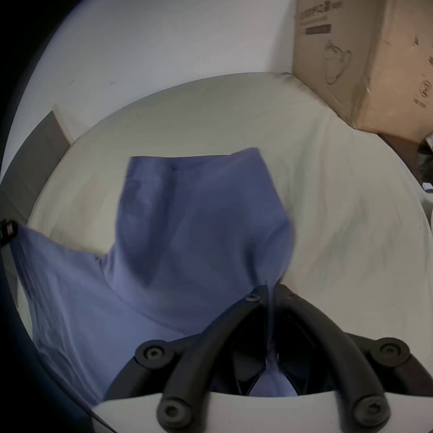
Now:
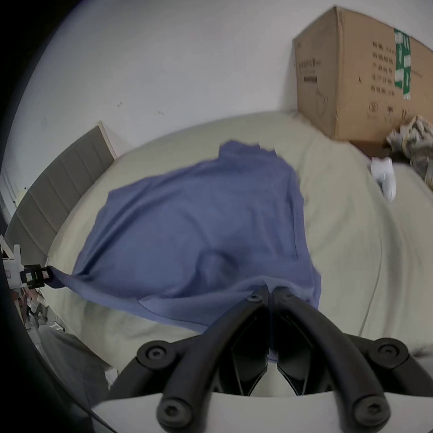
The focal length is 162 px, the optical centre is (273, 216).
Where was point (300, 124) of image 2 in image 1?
[295, 92]
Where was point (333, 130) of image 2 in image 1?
[357, 109]
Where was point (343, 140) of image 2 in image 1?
[370, 130]
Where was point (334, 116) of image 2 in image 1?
[363, 86]
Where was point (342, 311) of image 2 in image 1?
out of view
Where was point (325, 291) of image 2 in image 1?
out of view
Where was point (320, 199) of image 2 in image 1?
hidden
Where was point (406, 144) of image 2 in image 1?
out of view
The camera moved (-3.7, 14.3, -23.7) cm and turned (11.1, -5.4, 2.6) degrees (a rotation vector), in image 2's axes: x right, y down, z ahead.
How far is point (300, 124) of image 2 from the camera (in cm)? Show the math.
Match in image 1: (295, 92)
Lens distortion: too large to triangulate
Estimated depth ≈ 65.9 cm
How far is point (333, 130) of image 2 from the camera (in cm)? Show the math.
Match in image 1: (357, 109)
Lens distortion: too large to triangulate
Estimated depth ≈ 50.2 cm
